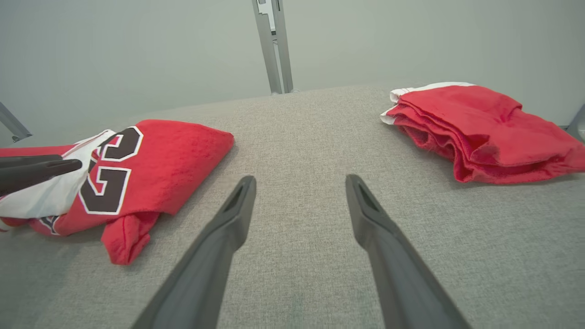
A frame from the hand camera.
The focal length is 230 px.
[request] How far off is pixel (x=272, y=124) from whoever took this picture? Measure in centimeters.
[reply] Around 34.4cm.
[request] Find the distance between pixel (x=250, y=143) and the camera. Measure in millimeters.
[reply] Its depth is about 310mm.
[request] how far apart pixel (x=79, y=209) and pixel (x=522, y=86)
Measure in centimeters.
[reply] It's about 117.1cm.
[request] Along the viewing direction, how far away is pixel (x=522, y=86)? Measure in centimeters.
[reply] Somewhere near 73.8cm.
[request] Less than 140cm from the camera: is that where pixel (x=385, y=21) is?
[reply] yes
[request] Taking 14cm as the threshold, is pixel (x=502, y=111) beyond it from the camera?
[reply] yes
